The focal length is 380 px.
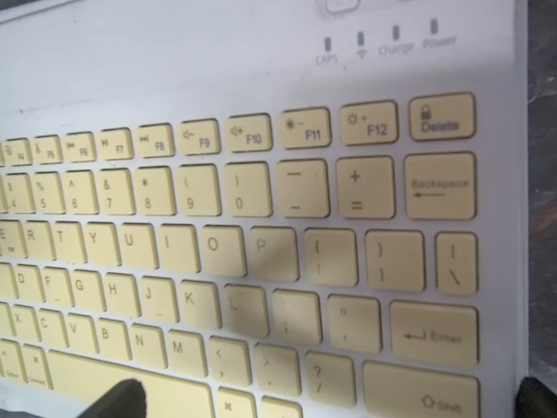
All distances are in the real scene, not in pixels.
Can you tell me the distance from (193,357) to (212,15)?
99mm

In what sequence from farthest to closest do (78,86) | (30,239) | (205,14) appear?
(30,239), (78,86), (205,14)

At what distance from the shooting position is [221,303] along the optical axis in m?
0.124

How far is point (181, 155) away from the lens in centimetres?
12.0

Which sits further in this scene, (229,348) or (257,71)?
(229,348)

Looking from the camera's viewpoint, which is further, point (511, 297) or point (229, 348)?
point (229, 348)

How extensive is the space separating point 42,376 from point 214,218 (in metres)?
0.117

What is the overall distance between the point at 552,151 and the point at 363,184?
0.195 feet

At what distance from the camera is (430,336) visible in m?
0.092

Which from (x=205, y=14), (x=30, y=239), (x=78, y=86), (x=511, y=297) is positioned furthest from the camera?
(x=30, y=239)

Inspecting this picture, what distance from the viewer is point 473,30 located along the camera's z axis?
75 millimetres

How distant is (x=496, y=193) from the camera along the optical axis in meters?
0.080

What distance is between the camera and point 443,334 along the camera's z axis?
0.091 m

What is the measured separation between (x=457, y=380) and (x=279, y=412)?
5.5 cm

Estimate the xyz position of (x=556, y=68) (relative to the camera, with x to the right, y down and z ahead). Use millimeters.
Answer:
(79, -37, 96)

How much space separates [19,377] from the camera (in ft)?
0.612

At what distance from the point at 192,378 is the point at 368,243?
7.9 centimetres

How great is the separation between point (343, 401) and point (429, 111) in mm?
78

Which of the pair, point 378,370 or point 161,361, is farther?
point 161,361

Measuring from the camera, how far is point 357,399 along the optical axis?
105 millimetres

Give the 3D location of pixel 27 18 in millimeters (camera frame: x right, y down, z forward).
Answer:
(-86, -62, 144)

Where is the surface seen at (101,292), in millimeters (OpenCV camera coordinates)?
(-63, 28, 150)

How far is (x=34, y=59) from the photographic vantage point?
145 mm
